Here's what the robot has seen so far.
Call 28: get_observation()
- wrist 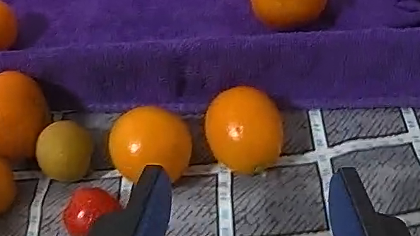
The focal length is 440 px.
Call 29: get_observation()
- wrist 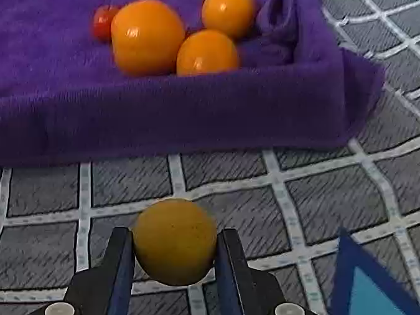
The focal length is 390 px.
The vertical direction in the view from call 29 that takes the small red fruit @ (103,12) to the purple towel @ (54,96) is down.
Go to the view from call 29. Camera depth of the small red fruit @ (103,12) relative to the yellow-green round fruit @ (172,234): farther.
